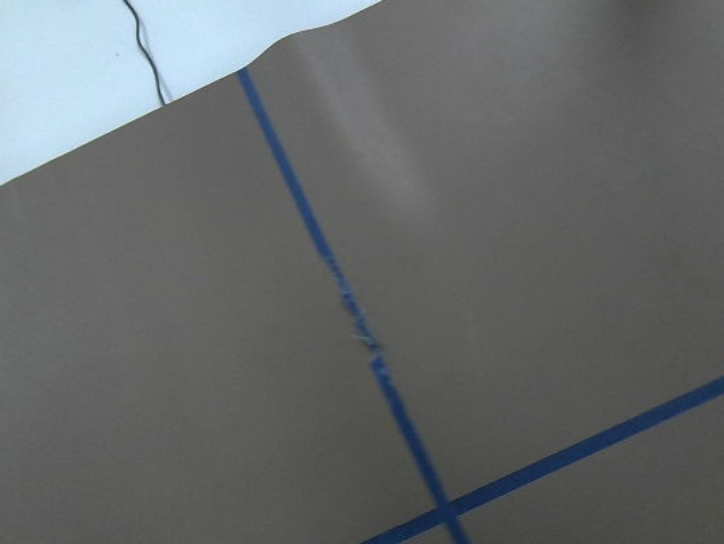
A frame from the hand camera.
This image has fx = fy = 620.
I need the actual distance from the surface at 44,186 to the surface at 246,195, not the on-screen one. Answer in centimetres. 18.9 centimetres
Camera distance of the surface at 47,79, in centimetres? 71.8 centimetres
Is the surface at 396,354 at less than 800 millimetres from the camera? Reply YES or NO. YES
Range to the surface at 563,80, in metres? 0.491 metres
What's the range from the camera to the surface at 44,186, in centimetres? 54.6 centimetres
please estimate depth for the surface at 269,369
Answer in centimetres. 46.3 centimetres
